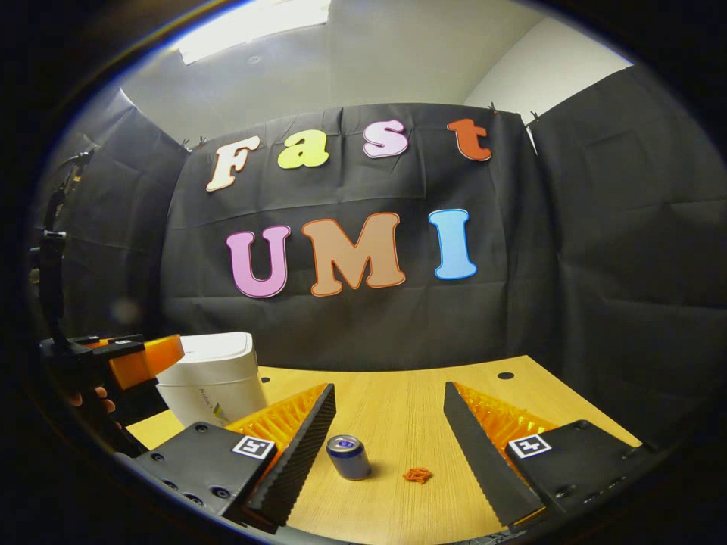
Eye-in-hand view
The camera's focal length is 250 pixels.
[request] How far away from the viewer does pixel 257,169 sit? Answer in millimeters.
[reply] 934 millimetres
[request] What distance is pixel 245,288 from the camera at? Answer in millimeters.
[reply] 932 millimetres
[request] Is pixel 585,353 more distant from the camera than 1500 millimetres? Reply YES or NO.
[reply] NO
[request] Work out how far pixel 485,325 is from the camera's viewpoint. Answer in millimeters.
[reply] 879 millimetres
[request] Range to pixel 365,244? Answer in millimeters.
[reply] 925 millimetres
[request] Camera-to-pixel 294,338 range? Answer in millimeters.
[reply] 931 millimetres
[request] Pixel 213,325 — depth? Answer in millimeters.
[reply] 951 millimetres
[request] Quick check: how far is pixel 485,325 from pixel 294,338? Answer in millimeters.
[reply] 757 millimetres
